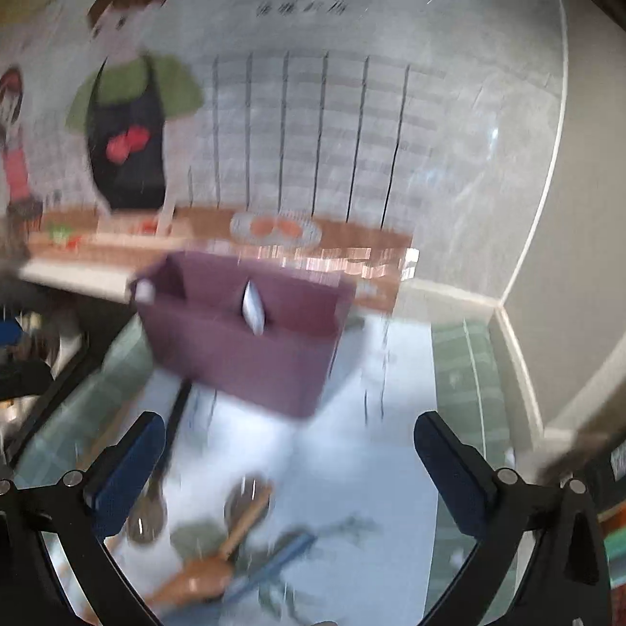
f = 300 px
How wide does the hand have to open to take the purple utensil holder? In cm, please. 12 cm
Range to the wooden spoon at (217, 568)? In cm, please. 15 cm
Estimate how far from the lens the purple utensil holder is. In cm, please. 22 cm
